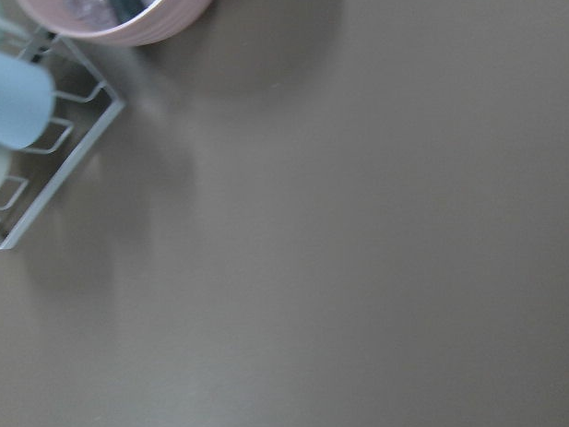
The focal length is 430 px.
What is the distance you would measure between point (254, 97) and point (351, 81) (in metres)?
0.09

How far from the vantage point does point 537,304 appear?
317mm

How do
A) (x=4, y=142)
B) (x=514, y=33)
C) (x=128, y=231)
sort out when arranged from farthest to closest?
(x=128, y=231) → (x=4, y=142) → (x=514, y=33)

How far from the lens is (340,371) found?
0.36 meters

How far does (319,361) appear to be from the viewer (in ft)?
1.21

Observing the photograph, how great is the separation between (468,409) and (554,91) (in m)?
0.25

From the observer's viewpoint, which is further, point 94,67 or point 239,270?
point 94,67

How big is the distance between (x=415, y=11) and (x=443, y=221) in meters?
0.17

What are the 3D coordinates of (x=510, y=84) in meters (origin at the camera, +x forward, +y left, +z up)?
(0.321, -0.169, 0.097)

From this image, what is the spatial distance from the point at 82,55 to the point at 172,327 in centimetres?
28.9

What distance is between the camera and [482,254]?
328 mm

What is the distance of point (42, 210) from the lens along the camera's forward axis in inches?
18.28

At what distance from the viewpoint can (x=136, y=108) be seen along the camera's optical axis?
1.396 feet

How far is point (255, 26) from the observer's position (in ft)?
1.26

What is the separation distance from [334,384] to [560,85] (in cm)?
29.1

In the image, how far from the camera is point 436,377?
339 mm

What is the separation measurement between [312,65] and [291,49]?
0.02 meters

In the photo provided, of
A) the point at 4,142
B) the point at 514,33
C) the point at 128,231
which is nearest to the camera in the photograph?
the point at 514,33

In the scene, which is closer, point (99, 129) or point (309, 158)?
point (309, 158)

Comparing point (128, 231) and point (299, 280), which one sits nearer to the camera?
point (299, 280)

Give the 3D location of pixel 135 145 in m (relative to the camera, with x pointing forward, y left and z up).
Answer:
(0.426, 0.148, 0.068)

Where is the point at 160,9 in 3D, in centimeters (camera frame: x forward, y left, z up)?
(33.2, 9.5, 15.7)

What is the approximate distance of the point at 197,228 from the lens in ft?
1.33
